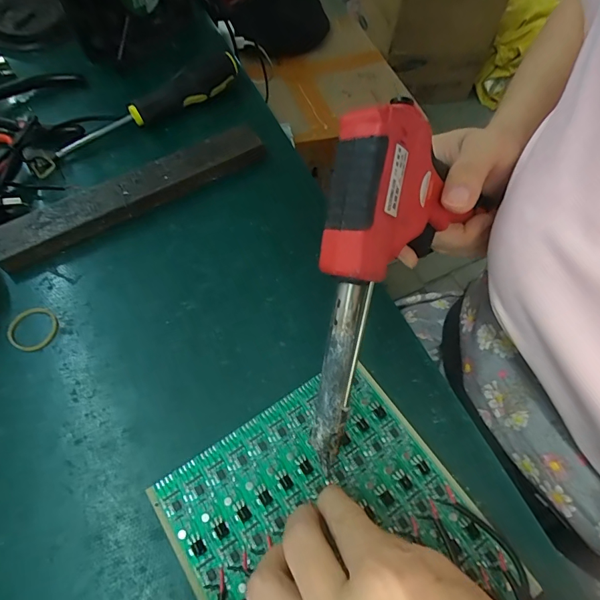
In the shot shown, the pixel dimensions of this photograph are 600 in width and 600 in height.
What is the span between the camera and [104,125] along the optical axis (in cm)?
35.7

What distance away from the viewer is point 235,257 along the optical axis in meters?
0.306

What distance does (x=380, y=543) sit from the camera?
0.153 meters

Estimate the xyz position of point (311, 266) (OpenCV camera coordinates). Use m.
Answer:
(0.008, -0.024, 0.296)

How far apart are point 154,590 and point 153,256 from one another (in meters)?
0.204

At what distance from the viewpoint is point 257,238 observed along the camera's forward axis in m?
0.312

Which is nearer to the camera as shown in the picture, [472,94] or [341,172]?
[341,172]

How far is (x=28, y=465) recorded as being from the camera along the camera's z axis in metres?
0.231

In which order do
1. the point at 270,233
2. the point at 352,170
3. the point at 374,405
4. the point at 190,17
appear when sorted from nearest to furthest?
the point at 352,170 → the point at 374,405 → the point at 270,233 → the point at 190,17

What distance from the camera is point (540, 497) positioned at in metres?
0.282

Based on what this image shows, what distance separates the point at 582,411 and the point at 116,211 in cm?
31.5

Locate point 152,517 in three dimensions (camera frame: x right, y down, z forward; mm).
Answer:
(-78, 116, 222)

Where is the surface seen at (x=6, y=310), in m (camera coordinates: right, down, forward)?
(-0.196, 0.007, 0.277)

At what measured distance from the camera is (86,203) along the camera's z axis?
1.001ft

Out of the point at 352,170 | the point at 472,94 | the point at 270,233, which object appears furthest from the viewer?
the point at 472,94

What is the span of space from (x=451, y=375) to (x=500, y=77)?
5.078ft

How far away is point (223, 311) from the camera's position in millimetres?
283

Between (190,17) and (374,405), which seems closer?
(374,405)

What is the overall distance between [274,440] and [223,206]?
184 mm

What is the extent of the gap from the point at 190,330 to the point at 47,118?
0.292 metres

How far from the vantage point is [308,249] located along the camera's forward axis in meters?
0.303

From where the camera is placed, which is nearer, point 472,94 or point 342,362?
point 342,362

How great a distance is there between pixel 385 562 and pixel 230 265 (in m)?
0.213
